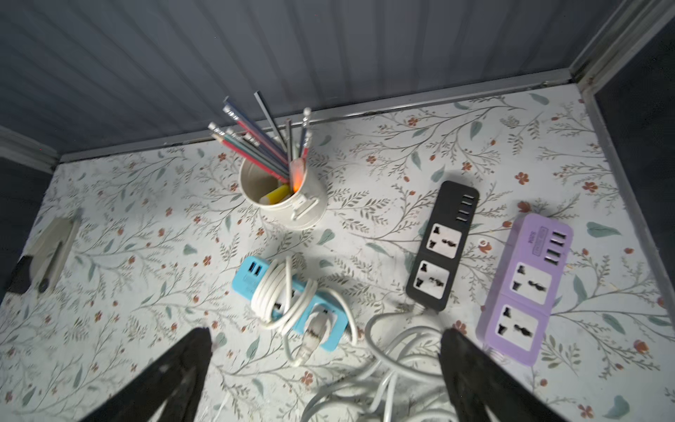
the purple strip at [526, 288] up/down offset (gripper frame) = down 107 mm
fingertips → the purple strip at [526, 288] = 283 mm
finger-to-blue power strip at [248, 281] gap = 247 mm
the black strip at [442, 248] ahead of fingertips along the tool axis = 186 mm
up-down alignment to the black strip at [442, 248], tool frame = down 90 mm
